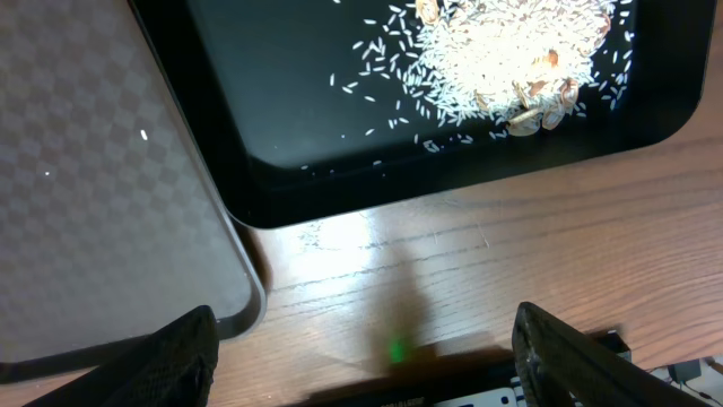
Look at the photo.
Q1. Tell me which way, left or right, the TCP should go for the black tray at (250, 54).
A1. left

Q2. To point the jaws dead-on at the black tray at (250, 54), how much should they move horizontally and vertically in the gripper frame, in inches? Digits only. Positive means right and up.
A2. [-2.6, 2.4]

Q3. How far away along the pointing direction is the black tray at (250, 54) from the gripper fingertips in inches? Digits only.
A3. 6.5

